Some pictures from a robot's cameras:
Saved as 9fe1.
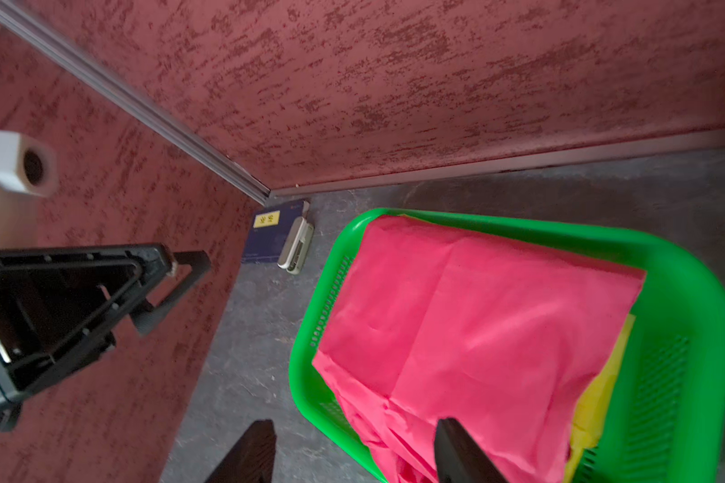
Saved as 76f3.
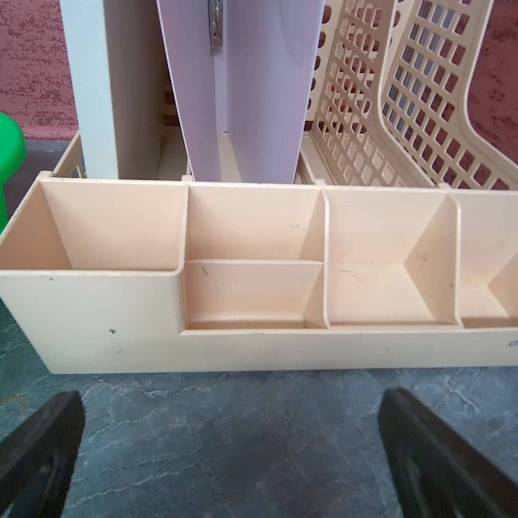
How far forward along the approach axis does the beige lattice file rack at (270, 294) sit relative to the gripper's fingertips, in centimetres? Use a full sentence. The remaining forward travel before the fingers are even with the beige lattice file rack at (270, 294) is 10.0 cm.
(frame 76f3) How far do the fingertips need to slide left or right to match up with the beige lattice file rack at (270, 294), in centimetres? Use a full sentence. The left-right offset of the beige lattice file rack at (270, 294) with respect to the end effector is 2.6 cm right.
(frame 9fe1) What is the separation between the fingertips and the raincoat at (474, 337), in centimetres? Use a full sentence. Measured at the fingertips, my distance to the raincoat at (474, 337) is 19.4 cm.
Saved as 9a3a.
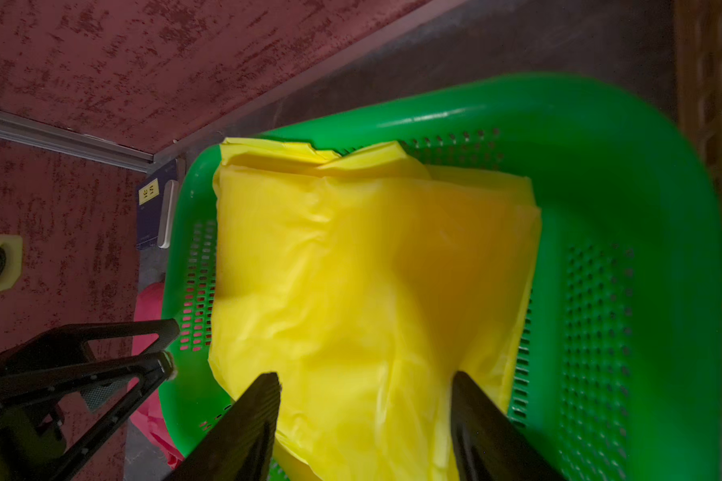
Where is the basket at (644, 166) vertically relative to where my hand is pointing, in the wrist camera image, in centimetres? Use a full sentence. In the end effector frame, the vertical misalignment between the approach axis and the basket at (644, 166) is 6.6 cm up.
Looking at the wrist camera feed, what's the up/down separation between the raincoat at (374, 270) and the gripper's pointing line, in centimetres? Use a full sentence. To bring the jaws onto the raincoat at (374, 270) vertically in the wrist view, the gripper should travel 0.2 cm up.
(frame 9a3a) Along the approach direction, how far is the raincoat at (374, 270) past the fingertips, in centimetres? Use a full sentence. Only counting the approach direction, the raincoat at (374, 270) is forward of the fingertip plane by 6.9 cm.
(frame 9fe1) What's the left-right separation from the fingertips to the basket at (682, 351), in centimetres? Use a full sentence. The arm's lateral step to align the jaws with the basket at (682, 351) is 23.8 cm right.
